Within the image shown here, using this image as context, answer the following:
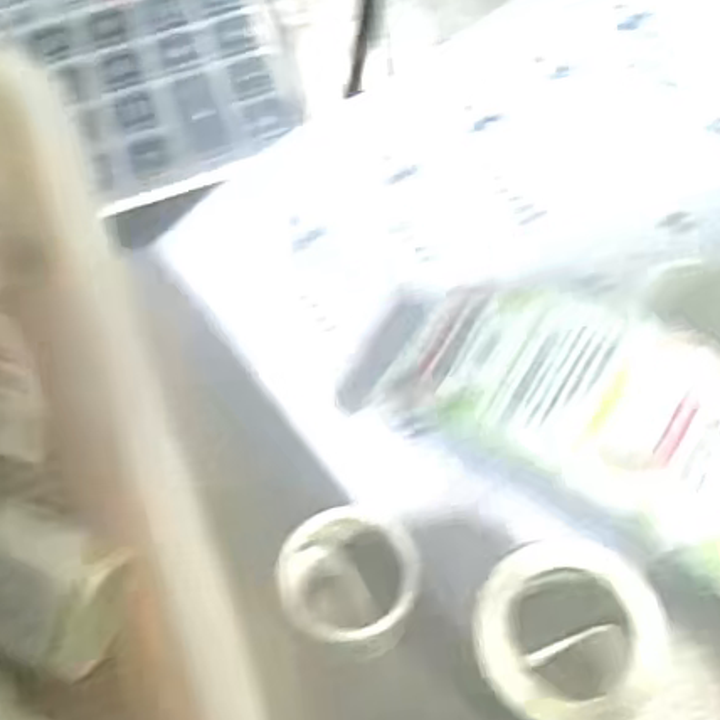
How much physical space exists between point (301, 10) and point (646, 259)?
177 mm

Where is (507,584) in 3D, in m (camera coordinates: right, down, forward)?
(0.041, 0.062, 0.269)

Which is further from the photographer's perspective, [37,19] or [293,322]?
[37,19]

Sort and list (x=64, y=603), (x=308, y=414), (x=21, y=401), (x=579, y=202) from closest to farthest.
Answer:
(x=64, y=603) < (x=21, y=401) < (x=308, y=414) < (x=579, y=202)

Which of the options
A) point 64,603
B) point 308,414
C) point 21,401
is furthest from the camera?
point 308,414

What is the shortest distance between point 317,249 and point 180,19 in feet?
0.39

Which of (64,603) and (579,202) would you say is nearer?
(64,603)

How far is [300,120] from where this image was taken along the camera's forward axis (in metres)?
0.38

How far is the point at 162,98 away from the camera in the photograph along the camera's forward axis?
1.261ft

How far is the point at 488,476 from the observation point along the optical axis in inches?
13.10

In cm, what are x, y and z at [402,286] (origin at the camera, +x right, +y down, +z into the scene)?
(1.6, -2.8, 36.1)

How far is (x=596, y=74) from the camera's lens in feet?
1.33

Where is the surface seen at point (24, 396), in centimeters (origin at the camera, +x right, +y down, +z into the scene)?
(-10.9, 1.2, 31.3)

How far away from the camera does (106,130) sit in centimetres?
38.0

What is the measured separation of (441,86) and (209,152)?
3.97 inches

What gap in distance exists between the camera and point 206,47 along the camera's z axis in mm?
392

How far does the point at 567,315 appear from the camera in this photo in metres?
0.28

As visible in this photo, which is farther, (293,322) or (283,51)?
(283,51)

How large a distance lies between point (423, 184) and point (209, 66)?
0.10 m

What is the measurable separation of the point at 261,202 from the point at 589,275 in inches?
5.07

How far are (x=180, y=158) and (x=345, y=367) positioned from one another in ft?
0.35

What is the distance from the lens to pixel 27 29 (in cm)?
39.2

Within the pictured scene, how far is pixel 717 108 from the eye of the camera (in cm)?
39.2
